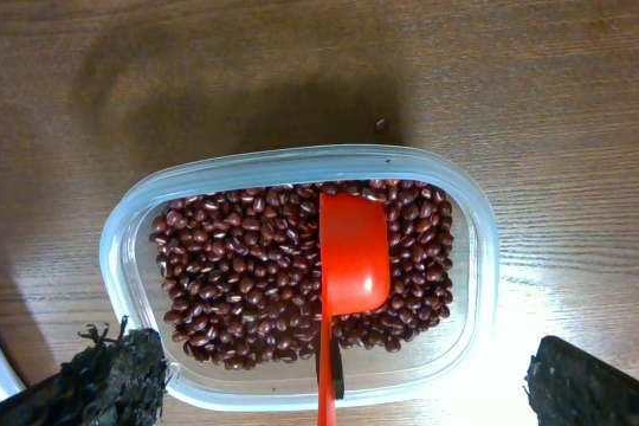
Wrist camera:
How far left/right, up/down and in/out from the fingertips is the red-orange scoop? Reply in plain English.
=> For the tool tip to get to the red-orange scoop, move it 0.1cm left, 0.2cm up and 7.6cm forward.
